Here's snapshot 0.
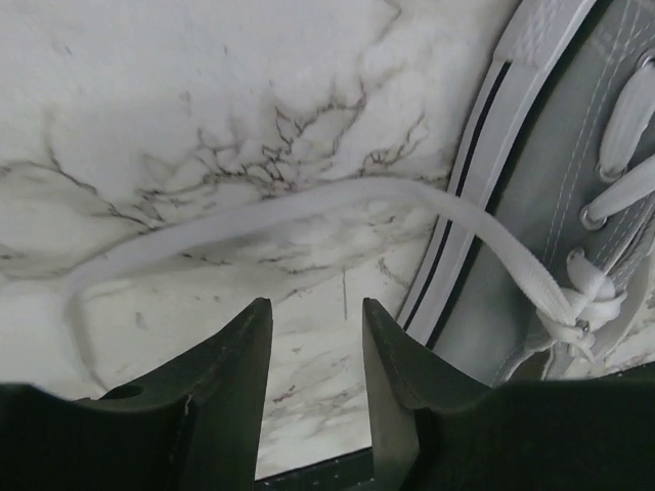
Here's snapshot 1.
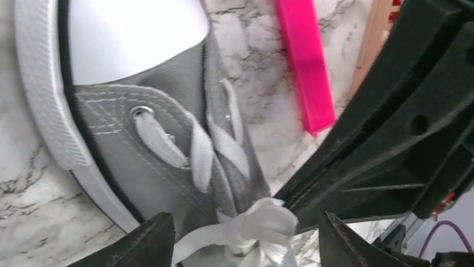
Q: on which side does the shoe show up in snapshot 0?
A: Right.
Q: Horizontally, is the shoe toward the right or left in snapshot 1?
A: Left.
